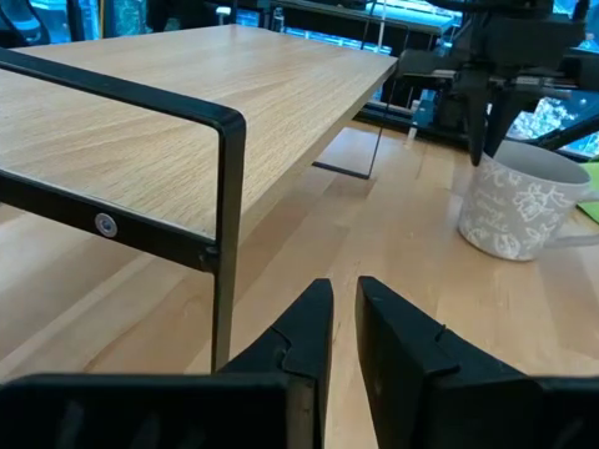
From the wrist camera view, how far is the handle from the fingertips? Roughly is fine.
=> 42 centimeters
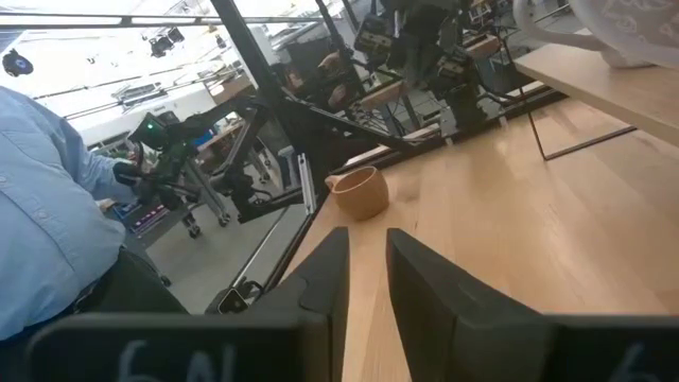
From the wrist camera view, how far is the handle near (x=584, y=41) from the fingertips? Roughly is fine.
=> 25 centimeters
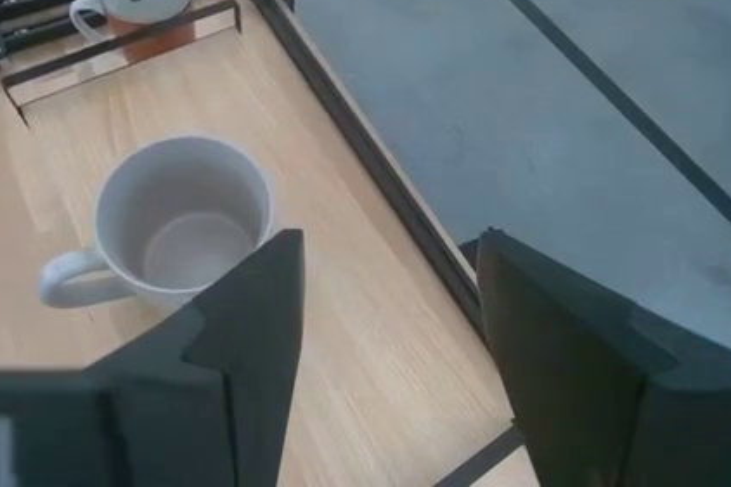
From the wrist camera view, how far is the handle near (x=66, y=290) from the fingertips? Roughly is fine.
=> 26 centimeters
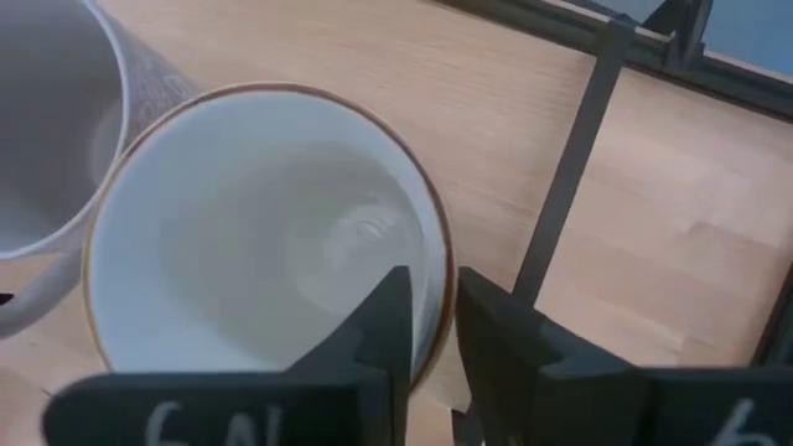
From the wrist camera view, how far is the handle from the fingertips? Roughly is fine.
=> 18 centimeters
